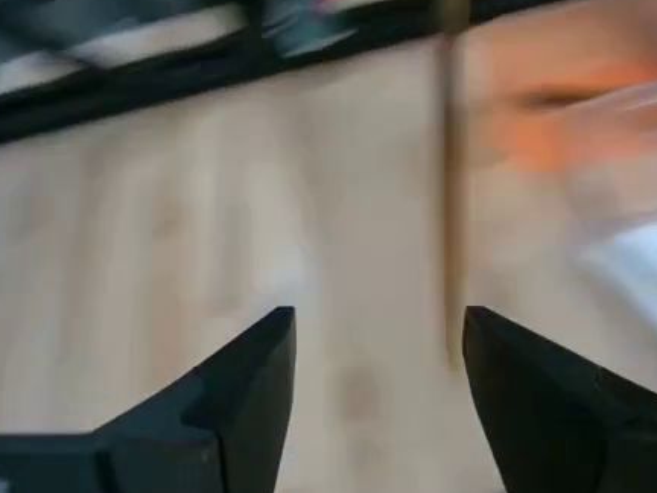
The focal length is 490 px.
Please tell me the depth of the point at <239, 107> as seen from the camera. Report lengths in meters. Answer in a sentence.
The camera is separated from the point at <239, 107> by 0.500 m.
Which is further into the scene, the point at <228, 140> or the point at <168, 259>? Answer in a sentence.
Between the point at <228, 140> and the point at <168, 259>, the greater distance from the camera belongs to the point at <228, 140>.
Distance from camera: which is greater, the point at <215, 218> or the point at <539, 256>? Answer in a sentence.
Between the point at <215, 218> and the point at <539, 256>, the object deeper in the scene is the point at <215, 218>.
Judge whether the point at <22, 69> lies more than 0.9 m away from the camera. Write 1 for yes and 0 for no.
0
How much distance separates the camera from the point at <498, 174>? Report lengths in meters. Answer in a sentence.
The z-distance from the camera to the point at <498, 174> is 0.385 m.
